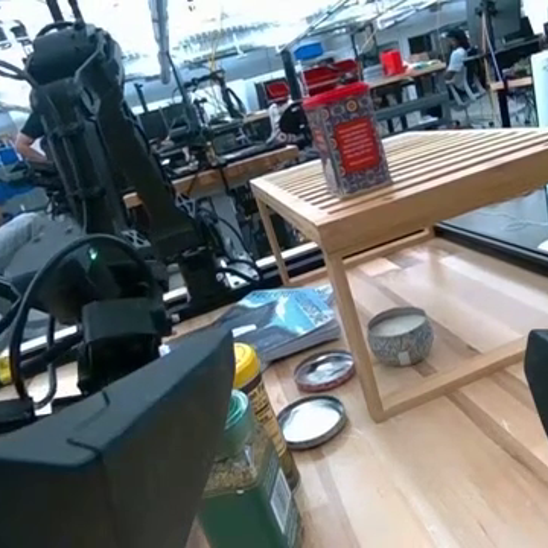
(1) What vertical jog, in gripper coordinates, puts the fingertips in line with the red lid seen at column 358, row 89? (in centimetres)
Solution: up by 5
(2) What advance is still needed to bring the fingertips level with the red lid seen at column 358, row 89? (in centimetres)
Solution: 30
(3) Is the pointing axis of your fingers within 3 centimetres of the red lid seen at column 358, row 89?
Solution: no
